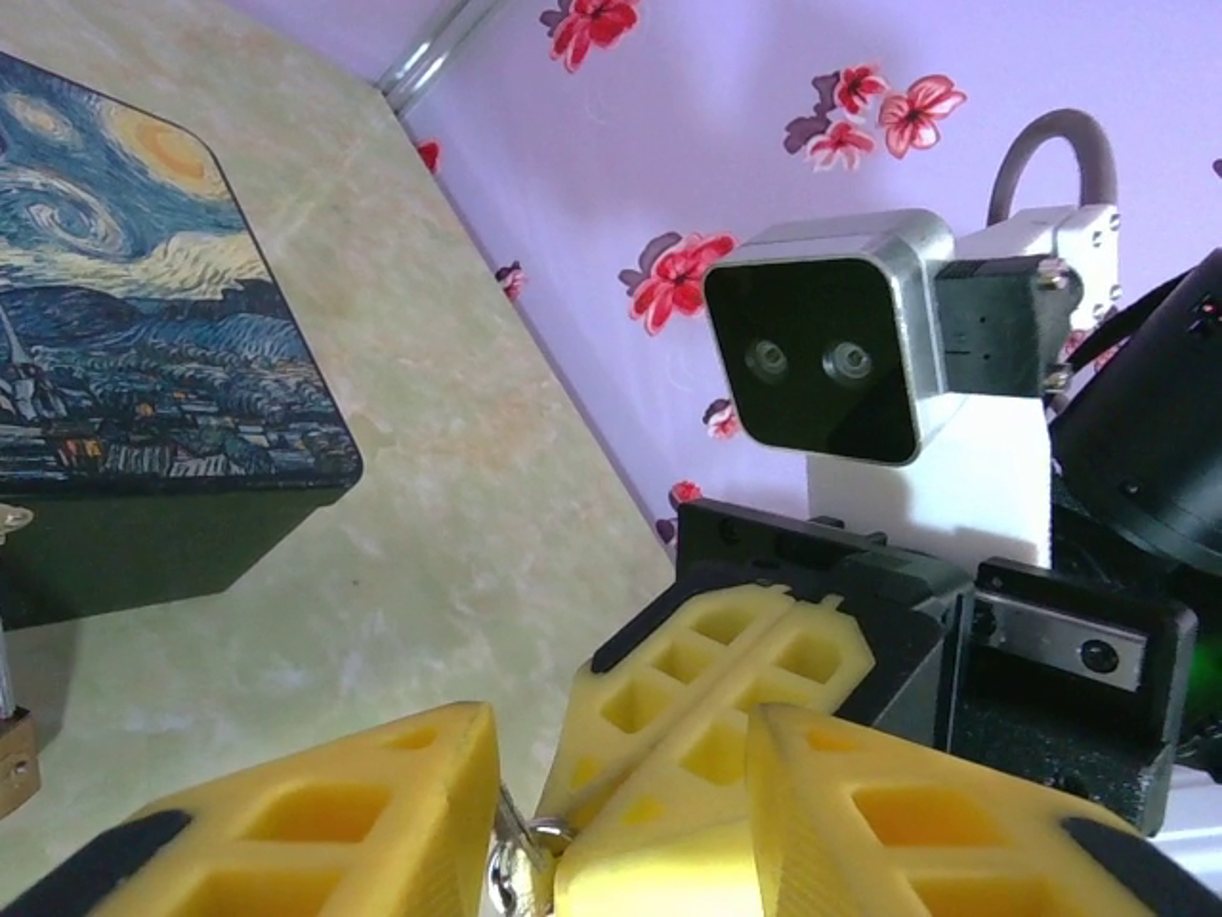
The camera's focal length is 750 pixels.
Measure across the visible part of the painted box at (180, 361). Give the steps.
Physical span ≈ 18.8 cm
Edge pixels: (180, 128), (180, 597)
Span in pixels = 597 - 128 = 469 px
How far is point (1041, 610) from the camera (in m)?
0.136
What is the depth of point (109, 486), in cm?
19.5
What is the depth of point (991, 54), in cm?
60.3
